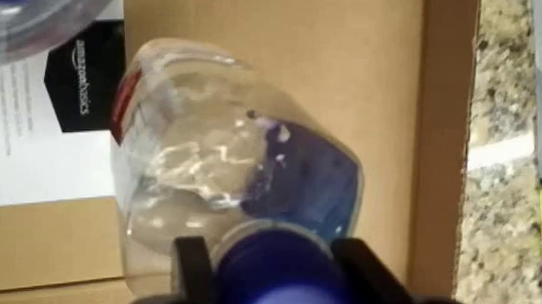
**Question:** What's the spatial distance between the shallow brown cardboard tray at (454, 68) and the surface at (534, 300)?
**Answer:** The vector from the shallow brown cardboard tray at (454, 68) to the surface at (534, 300) has a length of 195 mm.

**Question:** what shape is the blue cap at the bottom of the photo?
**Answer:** round

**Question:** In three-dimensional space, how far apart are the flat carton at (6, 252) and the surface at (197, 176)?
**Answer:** The distance from the flat carton at (6, 252) to the surface at (197, 176) is 191 mm.

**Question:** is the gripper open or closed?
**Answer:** it's at least partly open, with its dark fingers apart on either side of the blue thing at the bottom.

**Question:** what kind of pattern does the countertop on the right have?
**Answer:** speckled, like granite

